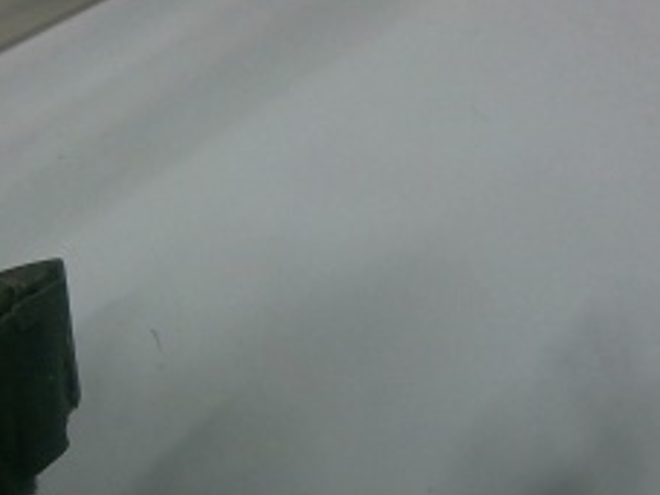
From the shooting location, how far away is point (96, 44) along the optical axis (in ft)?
0.580

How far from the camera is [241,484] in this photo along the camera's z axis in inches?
4.43

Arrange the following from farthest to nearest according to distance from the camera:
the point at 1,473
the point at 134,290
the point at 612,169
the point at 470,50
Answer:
the point at 470,50 > the point at 612,169 > the point at 134,290 > the point at 1,473

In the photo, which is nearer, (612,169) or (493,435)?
(493,435)

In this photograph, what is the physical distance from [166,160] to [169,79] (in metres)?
0.029

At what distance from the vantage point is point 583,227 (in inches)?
5.78

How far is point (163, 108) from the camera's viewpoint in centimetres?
16.4

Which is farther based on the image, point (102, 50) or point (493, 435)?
point (102, 50)

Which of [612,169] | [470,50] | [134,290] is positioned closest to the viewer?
[134,290]

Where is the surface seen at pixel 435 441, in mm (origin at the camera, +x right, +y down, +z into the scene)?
(20, 37, 118)

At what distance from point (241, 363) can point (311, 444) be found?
0.071 feet

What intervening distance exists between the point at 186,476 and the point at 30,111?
0.105 meters

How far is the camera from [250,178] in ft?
0.499

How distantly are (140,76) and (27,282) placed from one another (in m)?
0.107

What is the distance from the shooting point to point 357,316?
0.132 m

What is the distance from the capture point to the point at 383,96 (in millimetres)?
169

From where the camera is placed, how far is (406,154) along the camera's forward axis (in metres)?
0.158

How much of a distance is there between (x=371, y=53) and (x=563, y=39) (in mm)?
57

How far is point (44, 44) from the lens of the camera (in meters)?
0.177

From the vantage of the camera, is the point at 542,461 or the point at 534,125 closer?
the point at 542,461

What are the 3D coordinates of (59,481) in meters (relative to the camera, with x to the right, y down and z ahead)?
(-0.049, 0.042, 0.112)

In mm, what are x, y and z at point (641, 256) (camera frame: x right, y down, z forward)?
(71, 2, 143)

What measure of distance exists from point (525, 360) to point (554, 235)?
3.3 cm
